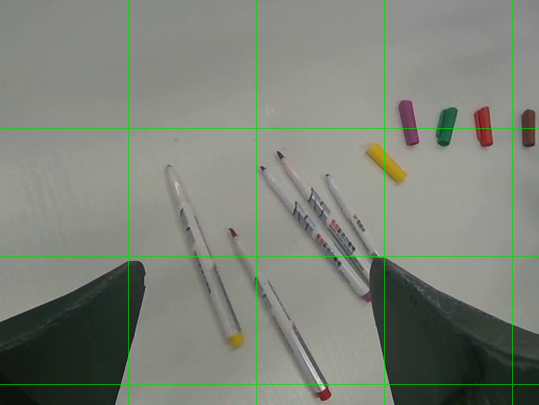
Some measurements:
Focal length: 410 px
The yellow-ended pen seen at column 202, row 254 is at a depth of 0.27 m.
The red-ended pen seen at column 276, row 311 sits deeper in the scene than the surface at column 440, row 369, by 0.19 m.
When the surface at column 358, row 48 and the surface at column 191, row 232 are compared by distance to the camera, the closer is the surface at column 191, row 232.
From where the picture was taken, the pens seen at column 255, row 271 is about 0.28 m away.
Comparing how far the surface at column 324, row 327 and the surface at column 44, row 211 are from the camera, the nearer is the surface at column 44, row 211.
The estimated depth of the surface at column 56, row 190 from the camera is 0.25 m.
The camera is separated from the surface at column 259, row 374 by 0.27 m.
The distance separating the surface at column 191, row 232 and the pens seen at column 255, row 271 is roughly 0.05 m.
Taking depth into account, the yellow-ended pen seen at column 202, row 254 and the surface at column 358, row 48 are 0.24 m apart.
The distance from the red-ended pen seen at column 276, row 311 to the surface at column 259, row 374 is 0.04 m.
